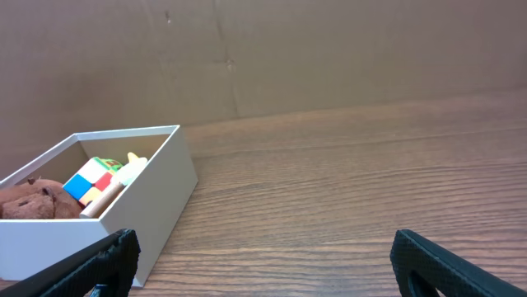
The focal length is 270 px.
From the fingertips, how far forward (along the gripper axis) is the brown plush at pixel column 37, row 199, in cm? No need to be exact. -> Roughly 17 cm.
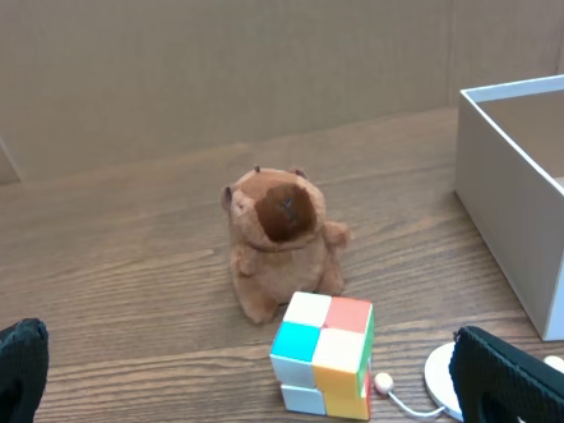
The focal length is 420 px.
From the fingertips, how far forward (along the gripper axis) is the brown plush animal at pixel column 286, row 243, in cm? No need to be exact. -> Roughly 16 cm.
